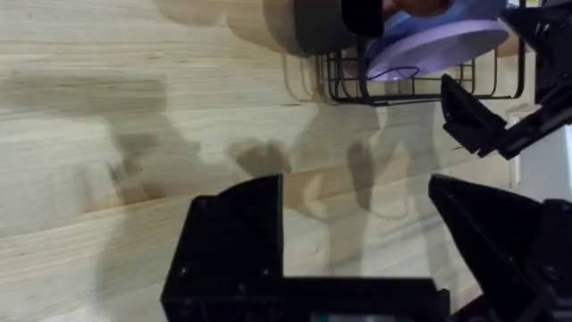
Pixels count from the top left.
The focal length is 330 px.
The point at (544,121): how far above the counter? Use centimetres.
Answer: Approximately 22.8 cm
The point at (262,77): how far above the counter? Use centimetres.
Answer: Approximately 0.0 cm
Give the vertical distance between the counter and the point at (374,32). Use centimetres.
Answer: Approximately 13.1 cm
